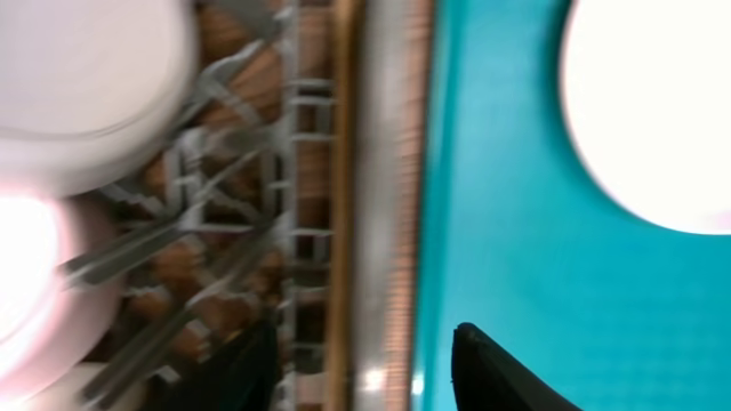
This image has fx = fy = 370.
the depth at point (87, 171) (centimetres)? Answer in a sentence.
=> The z-distance from the camera to point (87, 171) is 13.1 cm.
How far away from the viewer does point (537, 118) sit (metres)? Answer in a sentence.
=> Seen from the camera, point (537, 118) lies at a depth of 0.211 m.
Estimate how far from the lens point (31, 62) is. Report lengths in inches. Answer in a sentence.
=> The range from the camera to point (31, 62) is 4.3 in.
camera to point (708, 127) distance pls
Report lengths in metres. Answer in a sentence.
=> The estimated depth of point (708, 127) from the camera is 0.209 m.
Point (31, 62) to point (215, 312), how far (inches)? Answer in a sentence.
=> The straight-line distance between point (31, 62) and point (215, 312) is 6.4 in.
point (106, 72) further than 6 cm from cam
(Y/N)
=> Y.
